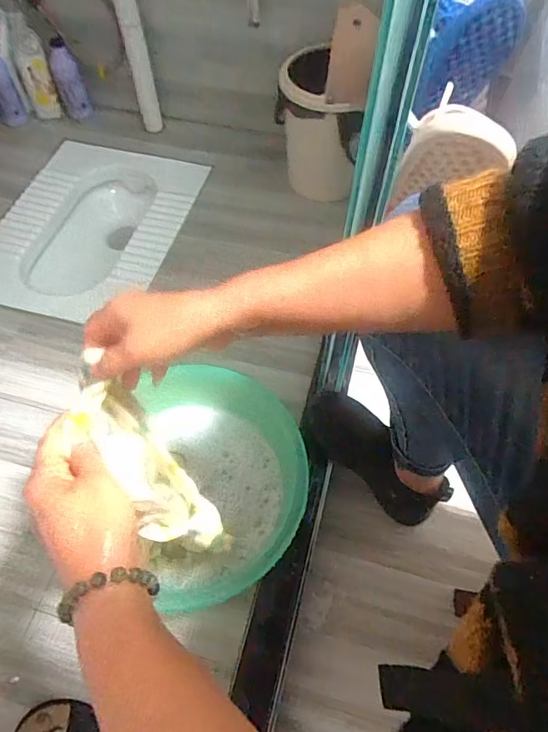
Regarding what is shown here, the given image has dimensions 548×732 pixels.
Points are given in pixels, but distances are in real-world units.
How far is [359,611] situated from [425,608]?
3.78 inches

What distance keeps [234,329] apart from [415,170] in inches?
15.16

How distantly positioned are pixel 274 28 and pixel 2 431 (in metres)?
1.030

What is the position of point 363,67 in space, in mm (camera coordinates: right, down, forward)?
(163, -549, 894)

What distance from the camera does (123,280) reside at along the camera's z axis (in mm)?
1034

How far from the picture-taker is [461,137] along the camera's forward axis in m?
0.494

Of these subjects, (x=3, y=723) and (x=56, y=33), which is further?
(x=56, y=33)

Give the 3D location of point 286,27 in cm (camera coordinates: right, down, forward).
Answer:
(2.6, -74.7, 107.1)

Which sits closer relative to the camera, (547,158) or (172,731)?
(172,731)

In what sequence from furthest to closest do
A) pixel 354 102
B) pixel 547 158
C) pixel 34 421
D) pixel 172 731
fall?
1. pixel 354 102
2. pixel 34 421
3. pixel 547 158
4. pixel 172 731

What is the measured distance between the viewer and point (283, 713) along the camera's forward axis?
1.935 feet

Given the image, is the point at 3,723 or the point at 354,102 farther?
the point at 354,102

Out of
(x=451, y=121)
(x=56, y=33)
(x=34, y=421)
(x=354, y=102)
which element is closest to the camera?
(x=451, y=121)

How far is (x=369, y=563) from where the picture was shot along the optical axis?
70.1 centimetres

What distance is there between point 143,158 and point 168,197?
0.177 m

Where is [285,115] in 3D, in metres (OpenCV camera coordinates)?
(0.024, -0.541, 1.040)

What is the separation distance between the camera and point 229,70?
1189 millimetres

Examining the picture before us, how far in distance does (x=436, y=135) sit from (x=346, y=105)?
507 millimetres

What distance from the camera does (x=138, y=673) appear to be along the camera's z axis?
0.682 feet

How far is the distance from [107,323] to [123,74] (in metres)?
1.165

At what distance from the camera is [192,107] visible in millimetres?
1272

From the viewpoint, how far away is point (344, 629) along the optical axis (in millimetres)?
650

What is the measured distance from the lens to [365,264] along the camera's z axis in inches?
12.69
